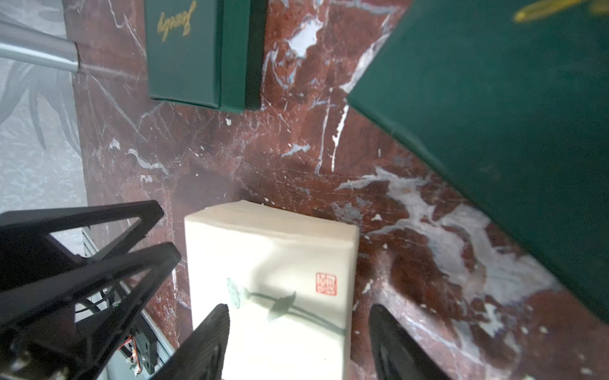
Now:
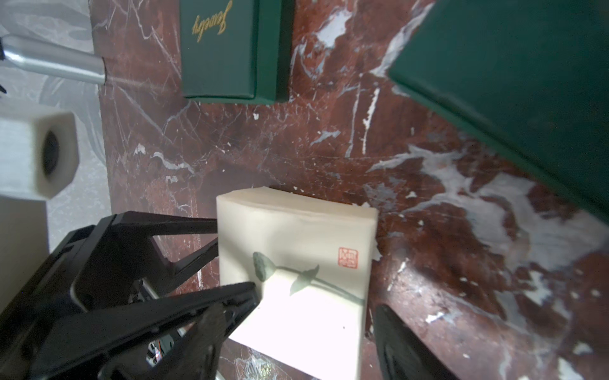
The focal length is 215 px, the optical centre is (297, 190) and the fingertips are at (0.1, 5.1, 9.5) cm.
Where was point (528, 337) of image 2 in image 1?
[481, 367]
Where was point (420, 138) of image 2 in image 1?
[387, 161]
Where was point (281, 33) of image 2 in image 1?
[250, 39]
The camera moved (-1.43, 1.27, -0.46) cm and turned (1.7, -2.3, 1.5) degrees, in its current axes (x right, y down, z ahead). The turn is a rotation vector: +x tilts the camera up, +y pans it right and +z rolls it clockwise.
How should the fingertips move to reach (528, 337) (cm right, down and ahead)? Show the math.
In image 1: (481, 367)
Lens distortion: small
With the camera's turn undone = (481, 367) rotated by (-1.7, 2.3, -1.5) degrees = (507, 380)
Disparity in y = 380 - 337 = 43 px
Pixels from centre = 380 - 190 = 190 px
Depth = (focal length * move down - pixels from centre * move ahead) / disparity = (215 * 1.27 - 190 * (-0.46)) / 43 = (273.05 - (-87.4)) / 43 = 360.45 / 43 = 8.4 cm
Right of the camera: about 9.1 cm
Down from the camera: about 5.3 cm
Offset = (right, down, depth) - fingertips = (9.1, 5.3, 8.4) - (0.1, 5.1, 9.5) = (9.0, 0.2, -1.1) cm
Between the fingers? no
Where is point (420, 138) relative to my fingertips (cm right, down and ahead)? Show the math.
In image 1: (387, 161)
Lens distortion: small, but non-square pixels can throw off triangulation
Depth: about 10.6 cm
Right of the camera: about 6.1 cm
Down from the camera: about -2.4 cm
Offset = (right, down, depth) - fingertips = (6.1, -2.4, 10.6) - (0.1, 5.1, 9.5) = (6.0, -7.5, 1.1) cm
Between the fingers? no
